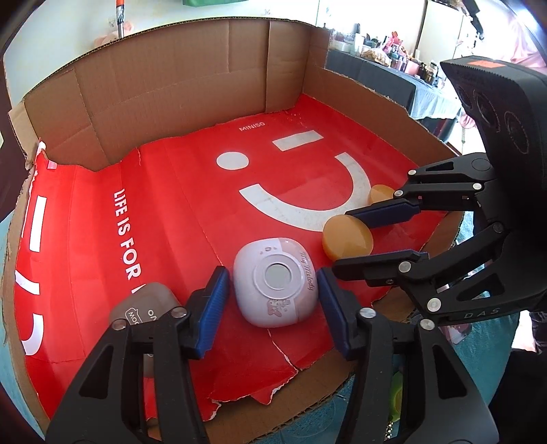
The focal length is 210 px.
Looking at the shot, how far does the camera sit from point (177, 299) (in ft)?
0.374

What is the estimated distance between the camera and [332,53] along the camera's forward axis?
37.91 inches

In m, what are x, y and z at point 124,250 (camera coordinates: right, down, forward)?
(-0.111, 0.025, 0.131)

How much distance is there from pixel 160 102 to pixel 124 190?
0.100 meters

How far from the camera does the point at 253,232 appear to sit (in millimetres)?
149

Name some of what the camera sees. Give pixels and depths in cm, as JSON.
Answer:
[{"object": "pink case", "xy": [275, 286], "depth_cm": 10.1}]

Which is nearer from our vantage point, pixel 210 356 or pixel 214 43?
pixel 210 356

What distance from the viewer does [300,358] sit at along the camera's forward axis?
0.311ft

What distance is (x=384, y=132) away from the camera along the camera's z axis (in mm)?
199

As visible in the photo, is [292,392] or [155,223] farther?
[155,223]

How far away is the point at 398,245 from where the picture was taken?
0.151m

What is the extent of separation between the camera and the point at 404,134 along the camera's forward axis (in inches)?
7.02

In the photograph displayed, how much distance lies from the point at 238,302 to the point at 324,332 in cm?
5.3

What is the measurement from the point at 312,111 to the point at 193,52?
0.178 metres

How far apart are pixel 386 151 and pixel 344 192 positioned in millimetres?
83

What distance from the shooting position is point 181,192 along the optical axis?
6.52 inches

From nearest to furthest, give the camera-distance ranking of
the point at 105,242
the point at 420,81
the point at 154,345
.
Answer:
the point at 154,345, the point at 105,242, the point at 420,81

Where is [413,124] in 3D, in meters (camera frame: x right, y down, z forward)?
(0.144, -0.095, 0.163)
